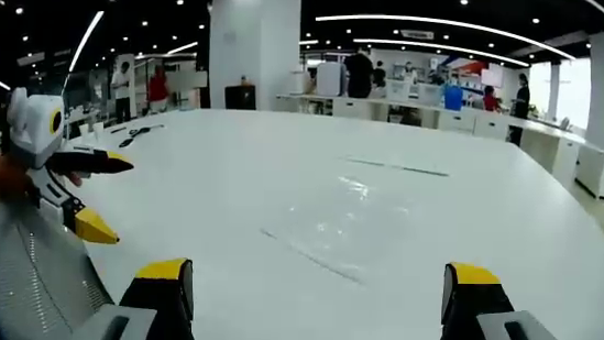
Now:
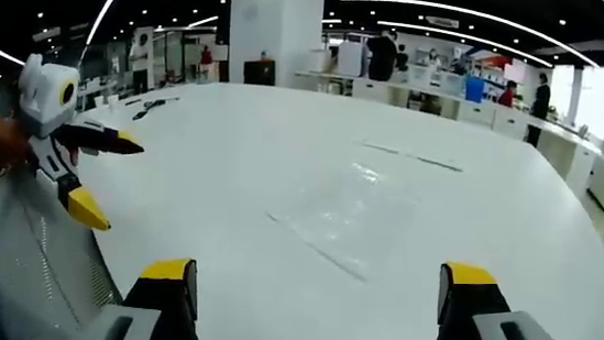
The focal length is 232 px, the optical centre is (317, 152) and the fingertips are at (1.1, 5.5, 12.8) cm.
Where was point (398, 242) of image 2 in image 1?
[393, 247]
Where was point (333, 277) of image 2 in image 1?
[332, 284]
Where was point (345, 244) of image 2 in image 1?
[339, 251]
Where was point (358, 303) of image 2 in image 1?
[359, 305]
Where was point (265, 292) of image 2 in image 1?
[264, 301]
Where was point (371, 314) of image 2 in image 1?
[374, 315]
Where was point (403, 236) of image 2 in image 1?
[397, 241]
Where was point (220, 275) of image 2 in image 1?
[215, 287]
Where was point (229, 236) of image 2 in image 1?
[223, 251]
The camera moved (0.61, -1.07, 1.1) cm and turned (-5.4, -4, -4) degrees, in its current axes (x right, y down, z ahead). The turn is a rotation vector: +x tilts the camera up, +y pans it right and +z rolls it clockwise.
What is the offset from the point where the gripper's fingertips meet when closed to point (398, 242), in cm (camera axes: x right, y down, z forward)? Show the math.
Same point in image 1: (393, 247)
Lens distortion: significant, but it mostly cancels in the depth
Without the rotation = (393, 247) rotated by (5.4, 4, 4) degrees = (402, 230)
Parallax in y = 230 - 242 = -12 px
Pixels from centre = 230 - 152 = 78 px
Depth = (focal length * move down - pixels from centre * move ahead) / parallax = (232 * (-1.07) - 78 * 1.1) / (-12) = (-248.24 - 85.8) / (-12) = -334.04 / (-12) = 27.8 cm
Right of the camera ~ 10.8 cm
Down from the camera ~ 11.9 cm
Offset = (right, down, depth) - fingertips = (10.8, 11.9, 27.8) - (1.1, 5.5, 12.8) = (9.7, 6.4, 15.0) cm
Would closing now pinch that exact spot? no
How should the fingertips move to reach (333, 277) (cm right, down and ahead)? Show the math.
Same point in image 1: (332, 284)
Lens distortion: too large to triangulate
Estimated depth ~ 22.5 cm
Right of the camera ~ 1.8 cm
Down from the camera ~ 13.5 cm
Offset = (right, down, depth) - fingertips = (1.8, 13.5, 22.5) - (1.1, 5.5, 12.8) = (0.7, 8.0, 9.7) cm
Would closing now pinch that exact spot? no
